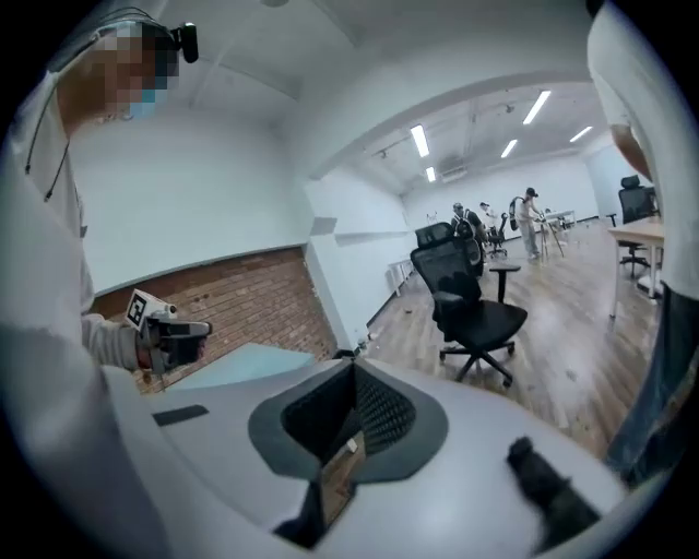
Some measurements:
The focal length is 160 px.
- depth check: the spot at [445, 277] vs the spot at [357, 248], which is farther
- the spot at [357, 248]
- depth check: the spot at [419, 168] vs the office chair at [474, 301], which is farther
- the spot at [419, 168]
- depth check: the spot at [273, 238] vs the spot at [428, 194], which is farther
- the spot at [428, 194]
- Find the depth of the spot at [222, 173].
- 1.10 metres
